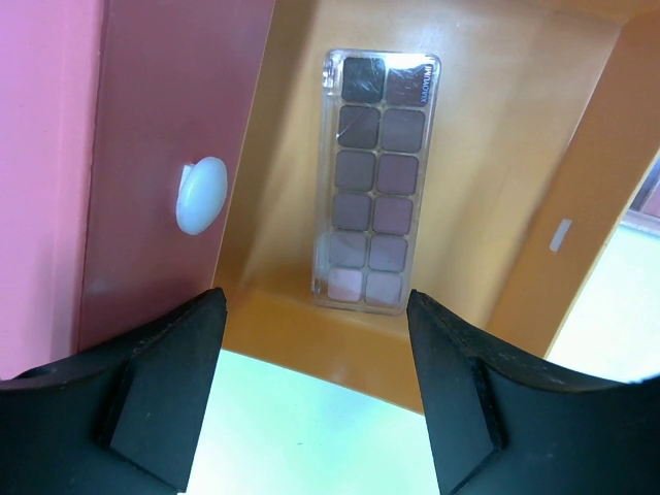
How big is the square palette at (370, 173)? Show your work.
True span ~ 13.6 cm
Opposite edges: (356, 309), (383, 52)
Span in pixels = sqrt((383 - 356)**2 + (309 - 52)**2) = 258 px
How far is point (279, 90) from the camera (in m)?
0.204
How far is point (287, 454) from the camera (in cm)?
28.9
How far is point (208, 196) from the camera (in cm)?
11.6
